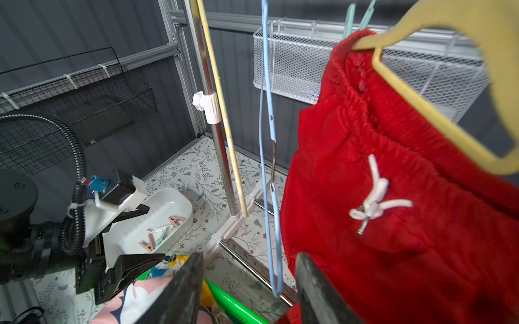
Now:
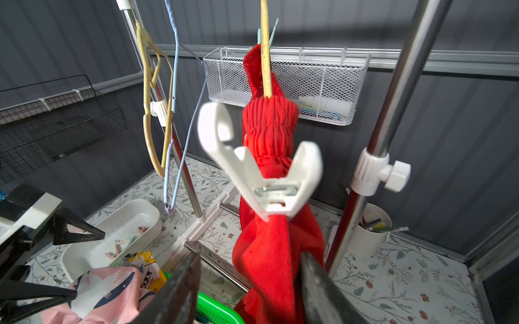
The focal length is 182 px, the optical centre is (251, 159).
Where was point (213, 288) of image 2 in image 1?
[251, 293]
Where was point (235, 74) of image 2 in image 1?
[295, 58]
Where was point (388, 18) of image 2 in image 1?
out of view
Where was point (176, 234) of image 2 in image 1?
[208, 228]
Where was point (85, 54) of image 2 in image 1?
[110, 22]
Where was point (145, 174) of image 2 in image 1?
[170, 156]
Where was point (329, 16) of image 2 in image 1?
out of view
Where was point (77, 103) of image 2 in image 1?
[104, 80]
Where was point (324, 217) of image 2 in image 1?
hidden
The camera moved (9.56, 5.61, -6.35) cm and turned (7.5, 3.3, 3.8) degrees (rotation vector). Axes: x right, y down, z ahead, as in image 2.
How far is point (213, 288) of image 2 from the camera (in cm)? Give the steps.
In image 1: (251, 293)
Lens distortion: small, but non-square pixels can throw off triangulation
Estimated depth ≈ 47.0 cm
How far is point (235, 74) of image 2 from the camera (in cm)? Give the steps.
In image 1: (295, 58)
Lens distortion: small, but non-square pixels can throw off triangulation
Estimated depth ≈ 48.7 cm
